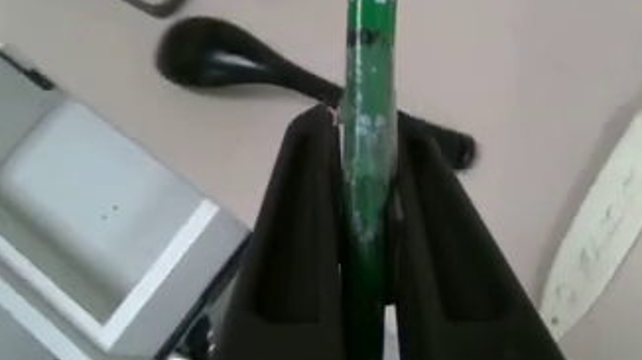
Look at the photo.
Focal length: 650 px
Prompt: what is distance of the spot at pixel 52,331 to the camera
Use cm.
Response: 54.0 cm.

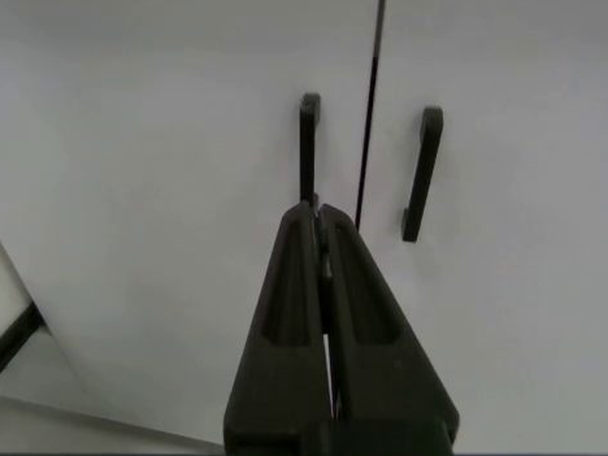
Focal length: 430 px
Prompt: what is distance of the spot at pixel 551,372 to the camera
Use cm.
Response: 41.8 cm.

